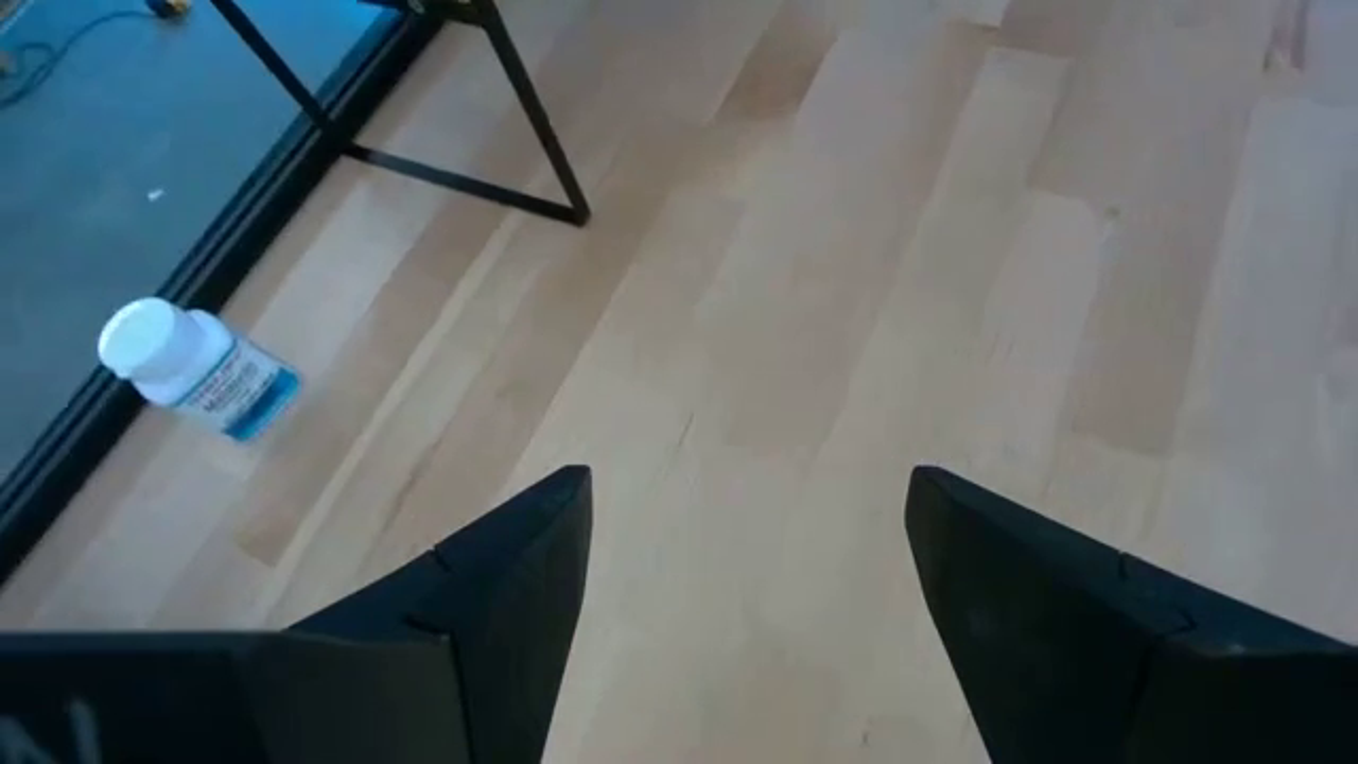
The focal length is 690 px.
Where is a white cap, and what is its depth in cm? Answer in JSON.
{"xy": [153, 336], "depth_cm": 32.7}
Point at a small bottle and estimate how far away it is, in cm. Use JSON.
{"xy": [192, 363], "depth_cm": 33.9}
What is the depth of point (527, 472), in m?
0.35
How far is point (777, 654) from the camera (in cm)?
29.8
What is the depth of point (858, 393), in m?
0.34
